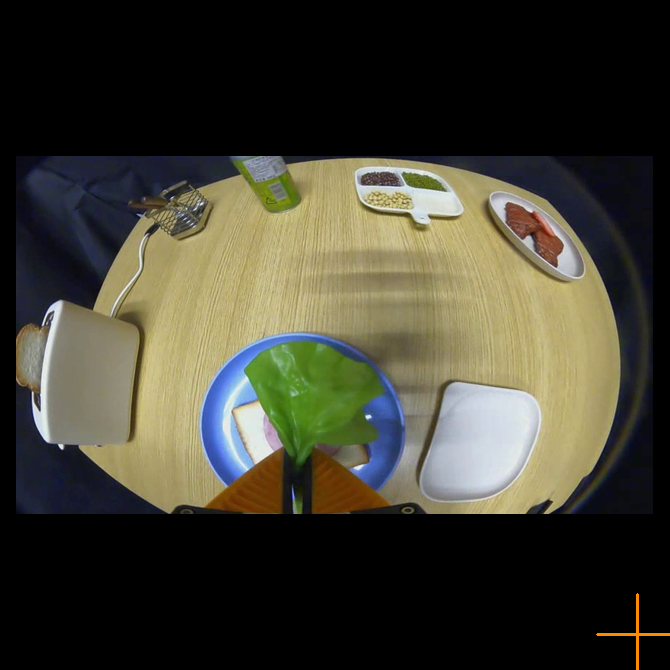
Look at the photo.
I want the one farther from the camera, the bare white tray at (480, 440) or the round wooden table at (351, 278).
The round wooden table

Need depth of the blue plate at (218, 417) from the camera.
22.7 cm

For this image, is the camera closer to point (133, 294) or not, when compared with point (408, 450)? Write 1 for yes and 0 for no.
0

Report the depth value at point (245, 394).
23.4 cm

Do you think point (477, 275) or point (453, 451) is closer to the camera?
Point (453, 451)

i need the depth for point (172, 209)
27.8 cm

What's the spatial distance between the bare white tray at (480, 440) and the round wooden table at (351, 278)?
25.7 cm

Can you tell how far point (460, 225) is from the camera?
27.8 cm

